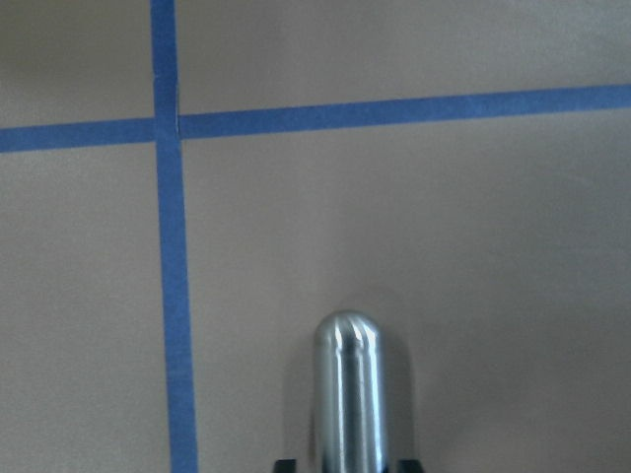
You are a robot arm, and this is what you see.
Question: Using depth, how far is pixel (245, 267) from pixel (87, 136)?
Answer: 8.0 cm

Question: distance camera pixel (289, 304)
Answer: 17.0 cm

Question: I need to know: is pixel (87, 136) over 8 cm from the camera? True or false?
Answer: True

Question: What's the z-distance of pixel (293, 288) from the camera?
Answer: 17.0 cm

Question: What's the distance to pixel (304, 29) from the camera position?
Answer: 18.0 cm

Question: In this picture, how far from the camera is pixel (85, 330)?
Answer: 17.0 cm

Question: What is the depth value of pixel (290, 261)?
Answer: 17.2 cm

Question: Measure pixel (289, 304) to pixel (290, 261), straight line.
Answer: 1.6 cm

